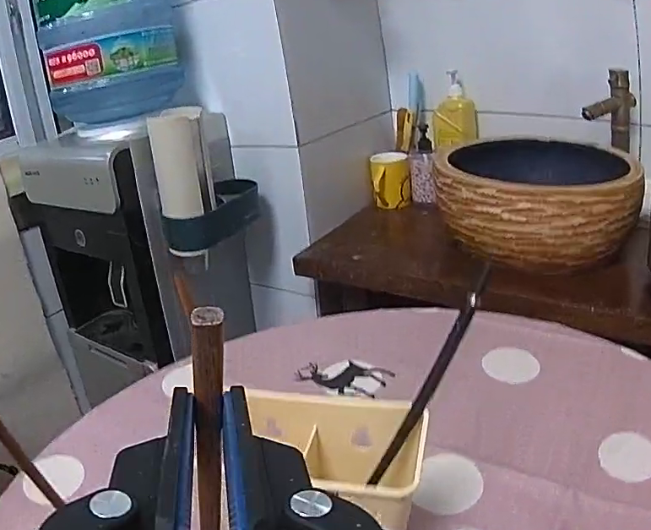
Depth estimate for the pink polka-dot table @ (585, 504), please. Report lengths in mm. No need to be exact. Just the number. 378
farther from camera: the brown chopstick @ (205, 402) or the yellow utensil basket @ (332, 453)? yellow utensil basket
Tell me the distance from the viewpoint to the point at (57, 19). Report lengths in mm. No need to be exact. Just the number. 721
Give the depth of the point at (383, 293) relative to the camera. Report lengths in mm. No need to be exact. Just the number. 890
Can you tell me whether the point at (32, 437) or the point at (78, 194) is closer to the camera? point at (78, 194)
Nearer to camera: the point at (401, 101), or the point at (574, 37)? point at (574, 37)
